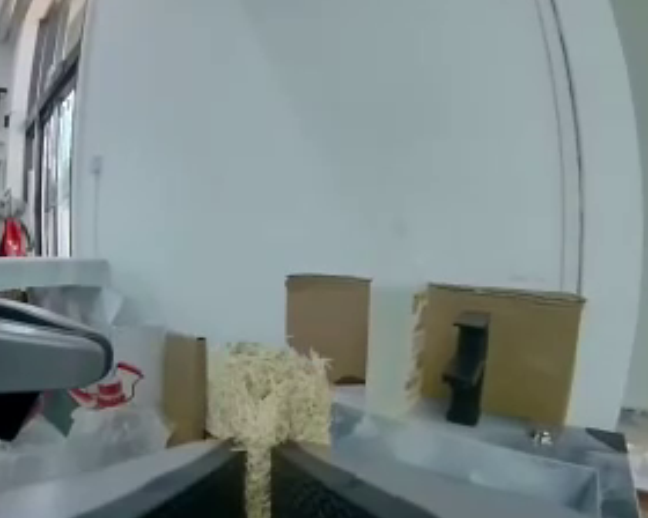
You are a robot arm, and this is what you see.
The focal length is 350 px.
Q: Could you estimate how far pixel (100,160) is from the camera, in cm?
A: 156.6 centimetres
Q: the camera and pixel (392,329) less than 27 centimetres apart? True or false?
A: False
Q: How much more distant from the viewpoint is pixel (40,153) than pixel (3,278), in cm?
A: 250.3 centimetres
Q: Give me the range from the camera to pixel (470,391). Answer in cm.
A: 51.0 centimetres
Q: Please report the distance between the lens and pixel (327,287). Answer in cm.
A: 78.7 centimetres
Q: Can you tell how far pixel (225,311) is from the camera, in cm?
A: 101.2 centimetres
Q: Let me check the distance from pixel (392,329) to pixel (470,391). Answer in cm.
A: 15.7 centimetres
